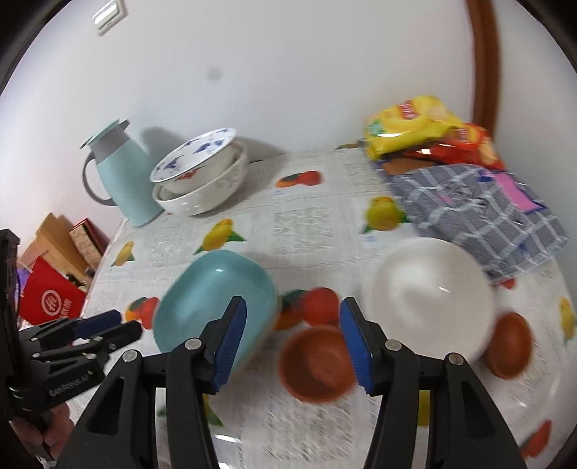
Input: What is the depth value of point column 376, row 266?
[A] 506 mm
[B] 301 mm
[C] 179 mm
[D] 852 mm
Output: C
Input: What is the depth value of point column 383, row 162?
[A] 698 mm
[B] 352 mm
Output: B
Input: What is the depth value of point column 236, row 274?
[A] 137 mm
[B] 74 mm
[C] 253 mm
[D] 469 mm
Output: C
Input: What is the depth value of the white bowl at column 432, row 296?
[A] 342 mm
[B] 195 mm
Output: B
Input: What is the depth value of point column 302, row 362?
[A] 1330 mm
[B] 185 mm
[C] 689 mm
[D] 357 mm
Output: B
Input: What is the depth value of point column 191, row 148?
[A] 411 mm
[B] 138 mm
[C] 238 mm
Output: A
